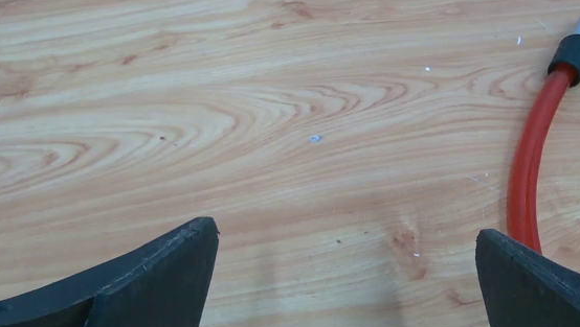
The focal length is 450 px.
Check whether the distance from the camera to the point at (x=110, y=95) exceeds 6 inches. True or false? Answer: true
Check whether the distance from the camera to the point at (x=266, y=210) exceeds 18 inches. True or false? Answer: false
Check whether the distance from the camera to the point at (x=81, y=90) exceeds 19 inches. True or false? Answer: false
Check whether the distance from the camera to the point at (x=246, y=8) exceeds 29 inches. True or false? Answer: false
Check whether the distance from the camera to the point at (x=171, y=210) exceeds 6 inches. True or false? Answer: true
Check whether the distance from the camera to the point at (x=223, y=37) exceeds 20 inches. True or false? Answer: false
